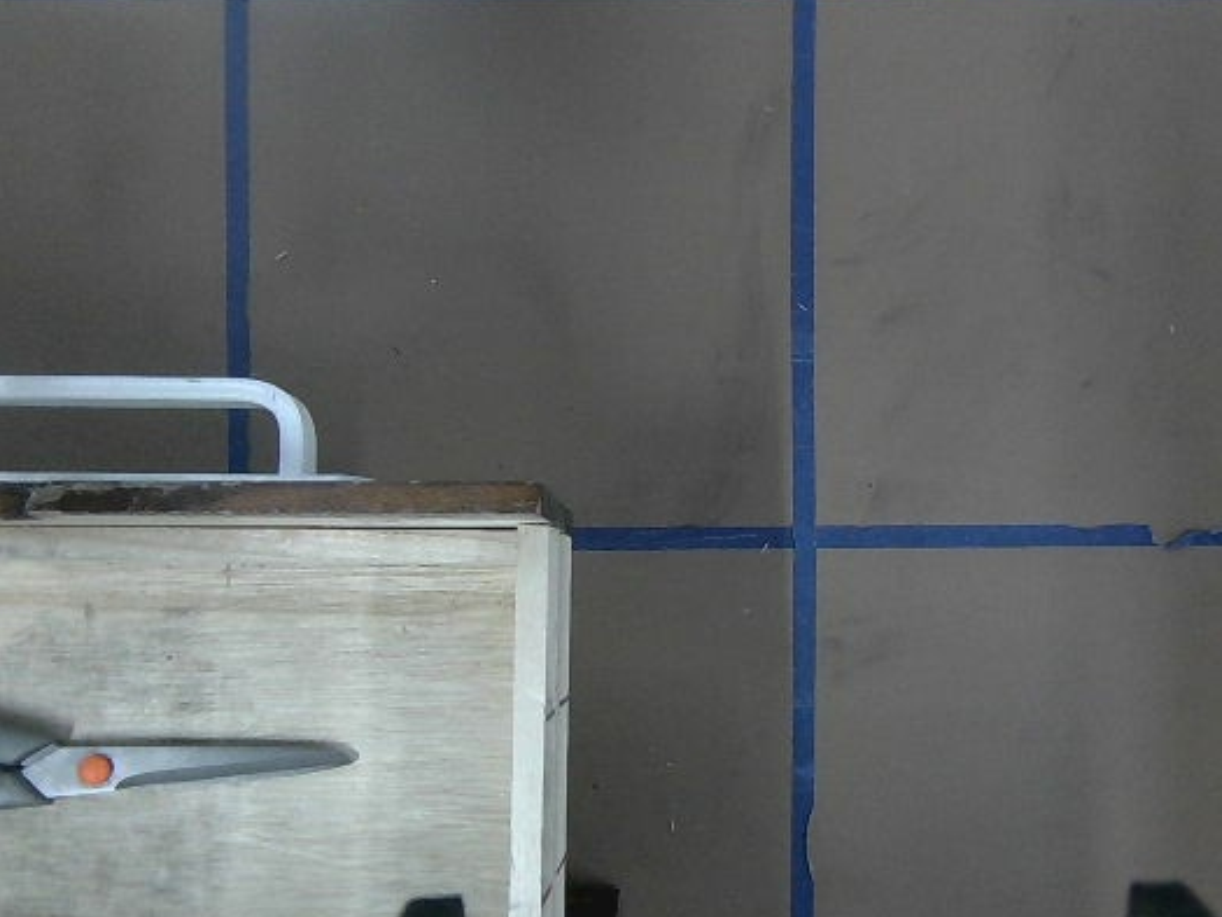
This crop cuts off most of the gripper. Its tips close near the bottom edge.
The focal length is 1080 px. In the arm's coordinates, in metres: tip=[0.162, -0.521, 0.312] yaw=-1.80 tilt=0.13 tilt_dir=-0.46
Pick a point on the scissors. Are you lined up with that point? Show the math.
Scissors: at (12, 766)
Spot straight below the gripper: (723, 667)
Offset right in the picture ~ -0.234 m
Offset up in the picture ~ -0.013 m
Picture right, in the arm's axes = (cos(yaw), sin(yaw)) = (cos(-1.80), sin(-1.80)) = (-0.227, -0.974)
Picture up, in the arm's axes = (-sin(yaw), cos(yaw)) = (0.974, -0.227)
Move = offset right * picture right + offset up * picture up = -0.234 * (-0.227, -0.974) + (-0.013) * (0.974, -0.227) = (0.040, 0.231) m
New position = tip + move = (0.162, -0.521) + (0.040, 0.231) = (0.202, -0.290) m
Distance to move = sqrt(0.040**2 + 0.231**2) = 0.234 m
Lined up (within 0.02 m)? 0.234 >= 0.02, so no
